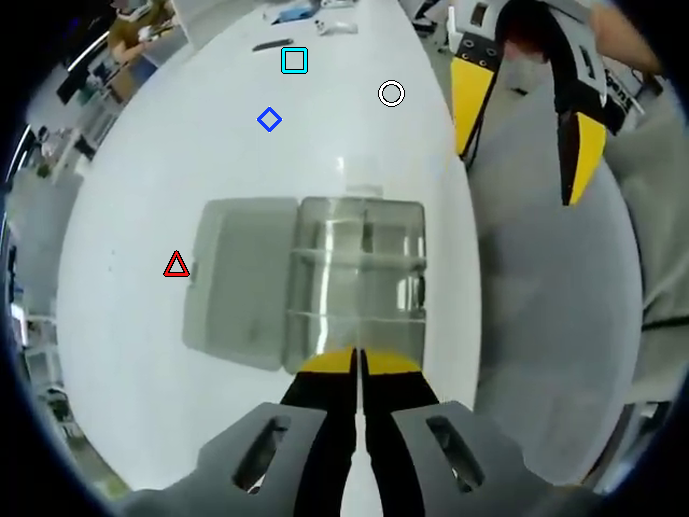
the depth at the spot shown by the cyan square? 36.5 cm
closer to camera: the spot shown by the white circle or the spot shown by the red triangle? the spot shown by the red triangle
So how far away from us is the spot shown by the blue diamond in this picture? 30.5 cm
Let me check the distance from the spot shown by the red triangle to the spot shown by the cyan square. 46.9 cm
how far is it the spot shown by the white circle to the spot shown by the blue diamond 20.7 cm
